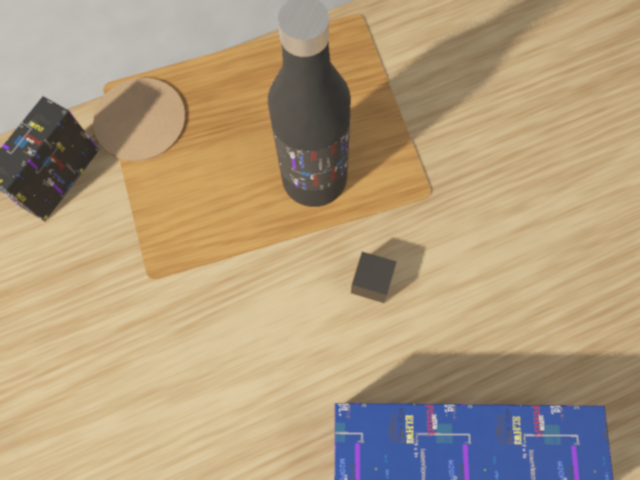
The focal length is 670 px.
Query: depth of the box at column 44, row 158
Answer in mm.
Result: Approx. 556 mm.
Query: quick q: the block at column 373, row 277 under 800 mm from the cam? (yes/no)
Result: Yes.
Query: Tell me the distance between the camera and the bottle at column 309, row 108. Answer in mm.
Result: Approx. 450 mm.
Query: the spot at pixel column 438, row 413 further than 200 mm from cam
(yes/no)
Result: Yes.
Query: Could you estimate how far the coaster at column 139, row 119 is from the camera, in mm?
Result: Approx. 628 mm.
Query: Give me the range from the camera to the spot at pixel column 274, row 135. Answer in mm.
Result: Approx. 505 mm.
